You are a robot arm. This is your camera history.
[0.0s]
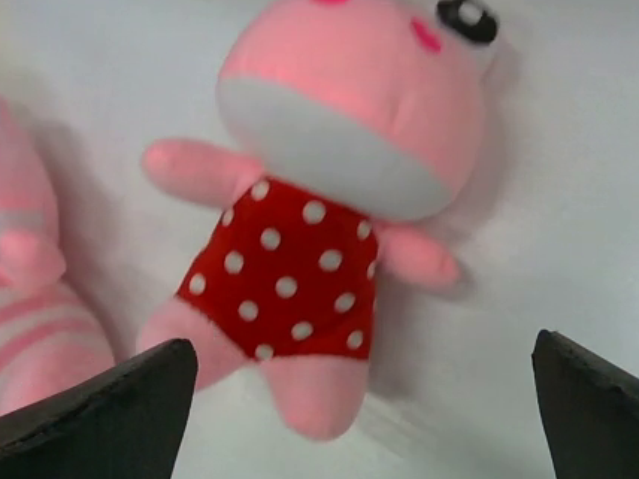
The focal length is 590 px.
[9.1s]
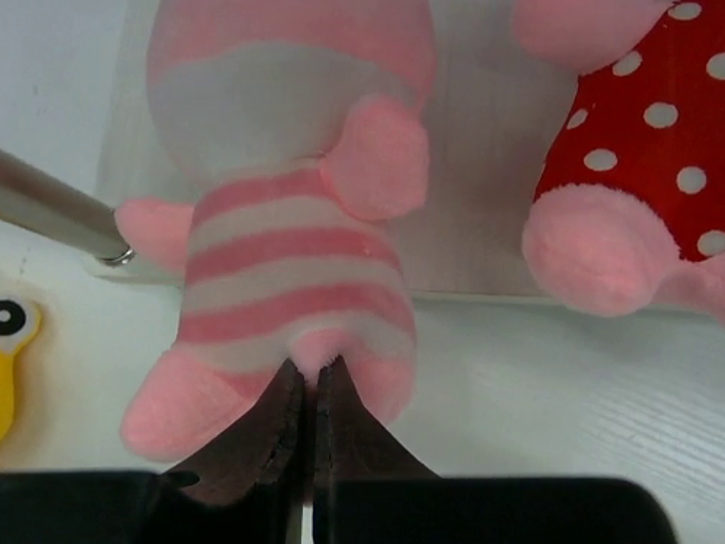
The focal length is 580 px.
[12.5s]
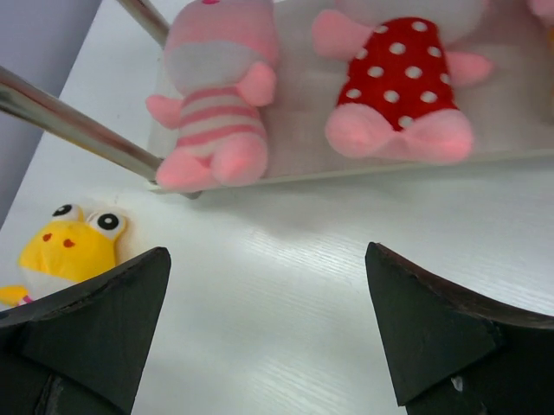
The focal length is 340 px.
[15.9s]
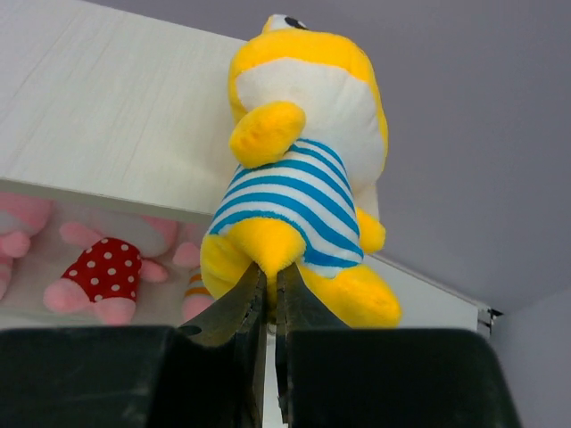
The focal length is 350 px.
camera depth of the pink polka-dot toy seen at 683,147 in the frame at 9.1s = 17 centimeters
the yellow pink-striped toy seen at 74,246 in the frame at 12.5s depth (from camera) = 38 centimeters
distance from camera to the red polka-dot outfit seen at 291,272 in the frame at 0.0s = 23 centimeters
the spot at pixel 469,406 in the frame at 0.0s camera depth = 26 centimeters
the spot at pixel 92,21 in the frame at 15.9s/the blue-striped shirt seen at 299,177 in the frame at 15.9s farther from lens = the spot at pixel 92,21 in the frame at 15.9s
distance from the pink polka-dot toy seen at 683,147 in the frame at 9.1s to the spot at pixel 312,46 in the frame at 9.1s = 11 centimeters
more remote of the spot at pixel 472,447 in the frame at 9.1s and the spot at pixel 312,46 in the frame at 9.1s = the spot at pixel 472,447 in the frame at 9.1s
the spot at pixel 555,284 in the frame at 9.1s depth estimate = 16 centimeters
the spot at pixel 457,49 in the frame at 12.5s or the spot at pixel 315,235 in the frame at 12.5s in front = the spot at pixel 457,49 in the frame at 12.5s
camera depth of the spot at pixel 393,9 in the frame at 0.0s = 21 centimeters
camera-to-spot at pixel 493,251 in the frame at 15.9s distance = 55 centimeters
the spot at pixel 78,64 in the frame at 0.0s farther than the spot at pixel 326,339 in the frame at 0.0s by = 14 centimeters
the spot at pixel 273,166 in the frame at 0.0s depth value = 23 centimeters
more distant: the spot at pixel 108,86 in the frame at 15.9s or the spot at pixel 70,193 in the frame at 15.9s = the spot at pixel 108,86 in the frame at 15.9s
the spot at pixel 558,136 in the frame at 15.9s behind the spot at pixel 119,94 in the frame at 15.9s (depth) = 13 centimeters
